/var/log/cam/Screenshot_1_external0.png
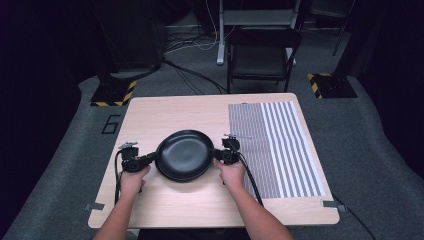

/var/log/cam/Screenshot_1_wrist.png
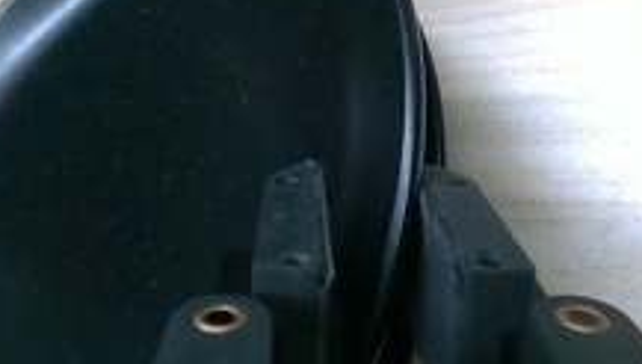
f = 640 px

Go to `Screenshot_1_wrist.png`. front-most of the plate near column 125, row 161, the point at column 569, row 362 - The point at column 569, row 362
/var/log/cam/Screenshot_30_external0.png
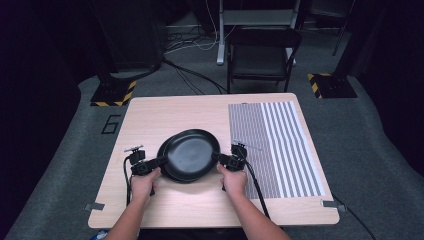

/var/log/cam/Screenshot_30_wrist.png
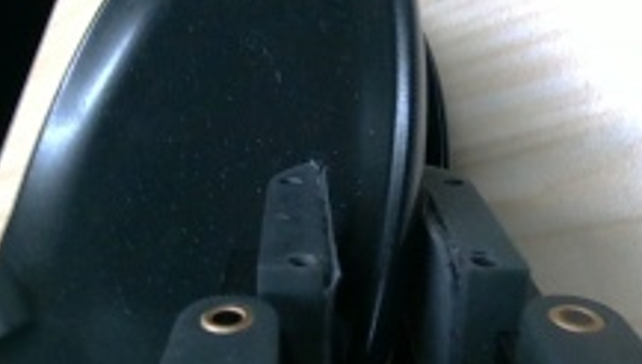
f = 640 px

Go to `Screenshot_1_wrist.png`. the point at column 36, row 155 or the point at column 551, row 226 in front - The point at column 551, row 226
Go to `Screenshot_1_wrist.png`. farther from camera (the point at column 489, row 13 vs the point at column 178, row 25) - The point at column 178, row 25
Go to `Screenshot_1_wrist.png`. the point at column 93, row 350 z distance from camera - 0.171 meters
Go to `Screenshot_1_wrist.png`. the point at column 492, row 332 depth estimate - 0.074 meters
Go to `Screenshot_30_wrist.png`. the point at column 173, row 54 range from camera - 0.211 meters
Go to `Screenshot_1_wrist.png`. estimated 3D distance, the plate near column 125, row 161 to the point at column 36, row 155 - 0.042 meters
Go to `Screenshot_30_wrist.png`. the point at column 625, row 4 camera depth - 0.144 meters
